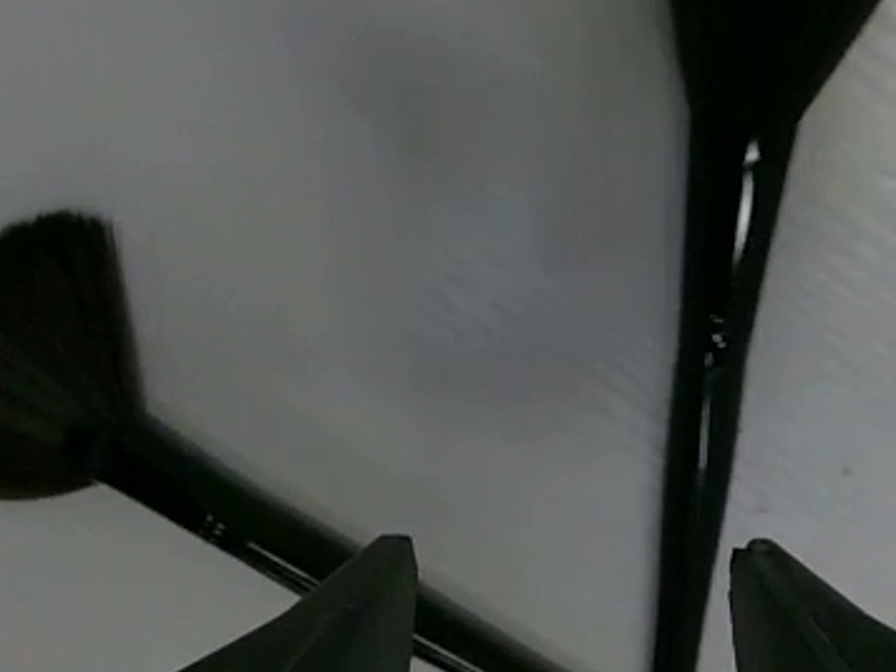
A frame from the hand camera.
| fingertip distance (the slim black brush at <13, 353>) | 14.0 cm |
